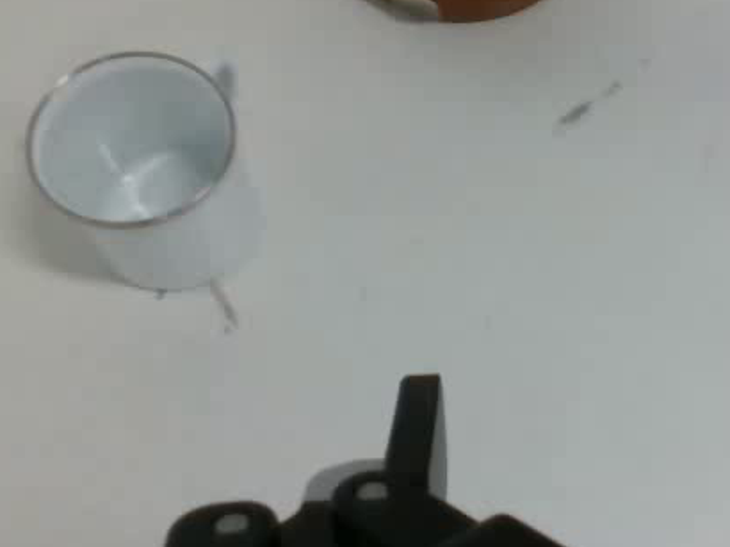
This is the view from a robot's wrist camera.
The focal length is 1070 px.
**Question:** need width of the white mug
(Unit: meters) No need to be exact.
**Answer:** Around 0.08 m across.

